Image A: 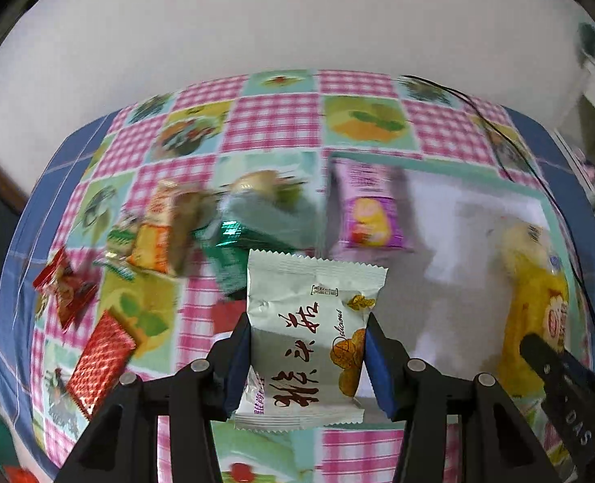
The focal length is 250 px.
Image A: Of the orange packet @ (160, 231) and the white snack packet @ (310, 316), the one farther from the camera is the orange packet.
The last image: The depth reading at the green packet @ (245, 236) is 15.8 cm.
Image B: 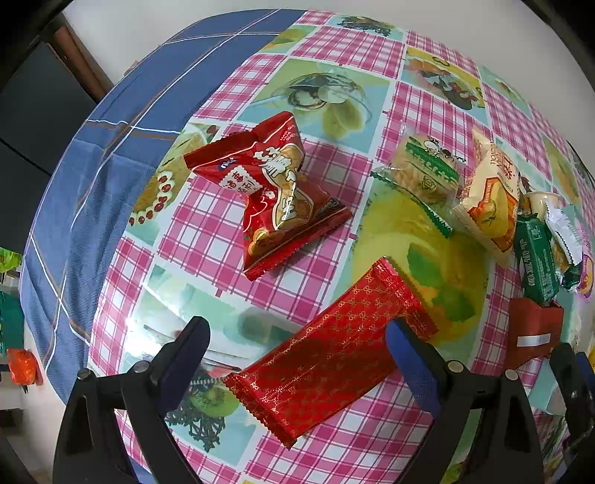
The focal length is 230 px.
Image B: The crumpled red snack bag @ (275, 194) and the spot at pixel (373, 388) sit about 12.6 cm from each other.
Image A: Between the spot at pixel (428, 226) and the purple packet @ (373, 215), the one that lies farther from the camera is the spot at pixel (428, 226).
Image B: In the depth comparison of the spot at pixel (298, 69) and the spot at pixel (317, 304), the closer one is the spot at pixel (317, 304).
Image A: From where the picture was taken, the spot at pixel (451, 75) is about 32.1 cm away.
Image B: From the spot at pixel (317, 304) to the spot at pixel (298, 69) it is 22.5 cm.
